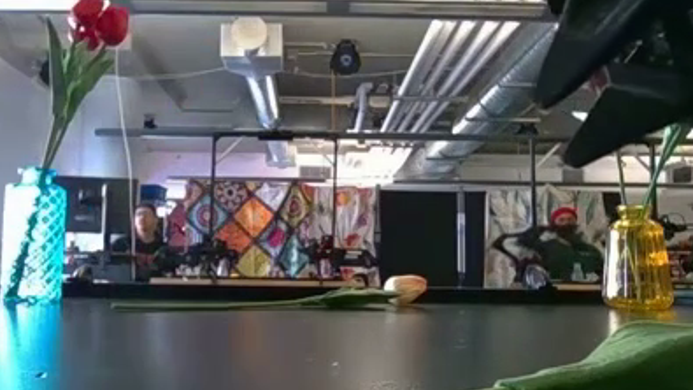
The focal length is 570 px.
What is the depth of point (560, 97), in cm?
26.7
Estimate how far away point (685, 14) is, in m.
0.283
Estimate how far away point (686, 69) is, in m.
0.307
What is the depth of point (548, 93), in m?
0.269
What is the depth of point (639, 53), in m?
0.323
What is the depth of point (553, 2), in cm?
35.2
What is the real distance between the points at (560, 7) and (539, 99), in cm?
12.1
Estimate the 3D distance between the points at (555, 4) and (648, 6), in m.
0.117
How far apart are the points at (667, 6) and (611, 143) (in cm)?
7.2
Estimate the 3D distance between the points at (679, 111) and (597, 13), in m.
0.075
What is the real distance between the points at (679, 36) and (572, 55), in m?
0.082
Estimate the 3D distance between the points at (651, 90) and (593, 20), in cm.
6.7
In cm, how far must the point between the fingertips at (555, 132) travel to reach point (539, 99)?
2.7
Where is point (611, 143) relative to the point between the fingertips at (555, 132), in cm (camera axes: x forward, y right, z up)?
0.7, 3.2, -0.4
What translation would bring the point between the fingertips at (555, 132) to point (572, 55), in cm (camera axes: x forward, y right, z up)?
-2.5, -0.2, 3.2
